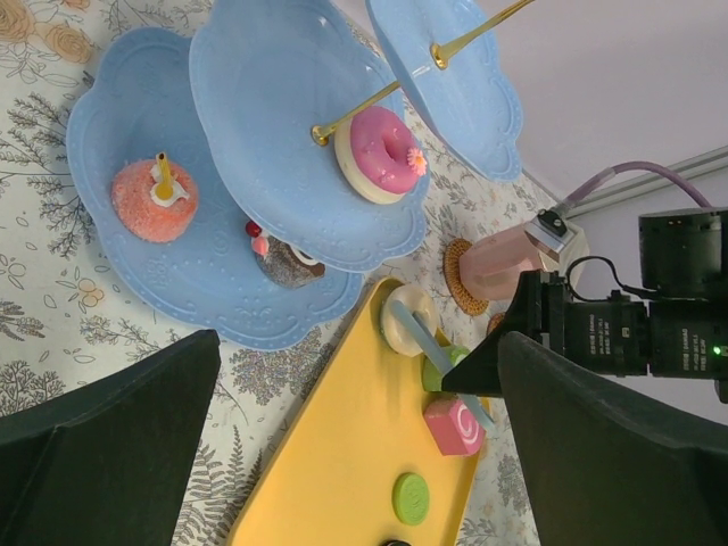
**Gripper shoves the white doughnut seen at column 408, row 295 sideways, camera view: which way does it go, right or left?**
right

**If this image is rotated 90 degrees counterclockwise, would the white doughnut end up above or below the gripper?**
above

